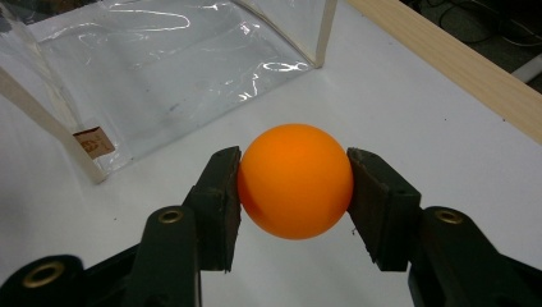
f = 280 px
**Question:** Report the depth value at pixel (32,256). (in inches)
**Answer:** Its depth is about 8.0 inches.

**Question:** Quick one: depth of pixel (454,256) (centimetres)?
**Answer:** Maybe 5.4 centimetres.

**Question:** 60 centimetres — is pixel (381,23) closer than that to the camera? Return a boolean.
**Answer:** True

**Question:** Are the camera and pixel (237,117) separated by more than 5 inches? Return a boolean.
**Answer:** True

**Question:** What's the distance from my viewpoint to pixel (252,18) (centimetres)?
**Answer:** Its depth is about 34.1 centimetres.

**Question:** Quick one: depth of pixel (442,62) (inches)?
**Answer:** Maybe 13.6 inches.

